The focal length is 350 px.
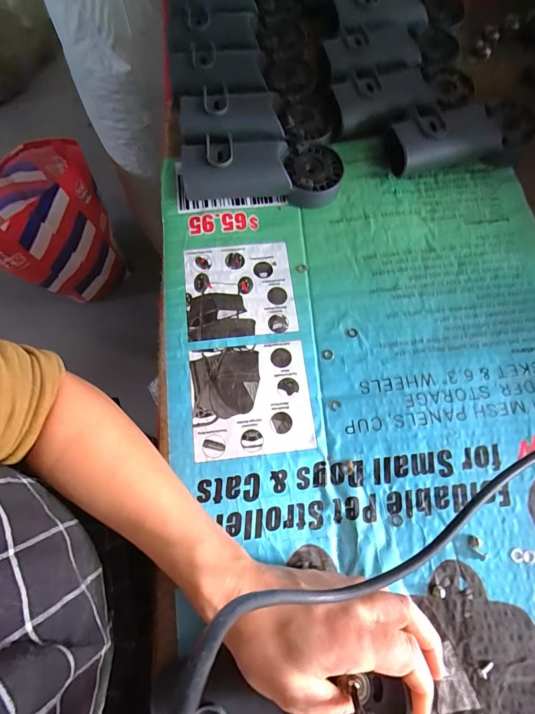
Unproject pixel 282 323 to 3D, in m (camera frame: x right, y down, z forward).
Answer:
(0.015, -0.032, 0.337)

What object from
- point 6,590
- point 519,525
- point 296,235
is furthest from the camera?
point 296,235

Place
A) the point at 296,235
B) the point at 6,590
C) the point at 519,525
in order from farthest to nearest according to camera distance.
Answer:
the point at 296,235 > the point at 519,525 > the point at 6,590

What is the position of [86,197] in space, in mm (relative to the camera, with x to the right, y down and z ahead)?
(-472, -416, 920)

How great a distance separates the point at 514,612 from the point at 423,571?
0.230ft

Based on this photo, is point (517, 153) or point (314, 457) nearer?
point (314, 457)

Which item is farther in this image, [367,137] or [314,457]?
[367,137]

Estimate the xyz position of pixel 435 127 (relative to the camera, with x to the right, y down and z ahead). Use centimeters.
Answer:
(16.8, -22.8, 35.2)

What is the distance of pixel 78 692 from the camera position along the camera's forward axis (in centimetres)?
17.4

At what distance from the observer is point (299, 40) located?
40.6 cm

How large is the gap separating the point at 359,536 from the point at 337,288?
0.723 feet

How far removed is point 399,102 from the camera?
0.37 m

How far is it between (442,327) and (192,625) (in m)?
0.33

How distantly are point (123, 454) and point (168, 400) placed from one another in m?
0.08

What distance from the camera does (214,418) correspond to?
30.8cm

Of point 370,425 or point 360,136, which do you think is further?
point 360,136

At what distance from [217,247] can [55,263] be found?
2.682 ft

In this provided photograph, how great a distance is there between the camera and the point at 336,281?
0.35 meters

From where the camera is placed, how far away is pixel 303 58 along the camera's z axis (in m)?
0.41

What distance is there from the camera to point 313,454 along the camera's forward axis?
304 mm

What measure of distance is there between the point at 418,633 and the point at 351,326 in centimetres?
23.0

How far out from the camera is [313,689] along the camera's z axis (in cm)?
20.4

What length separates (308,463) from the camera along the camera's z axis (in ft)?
0.99
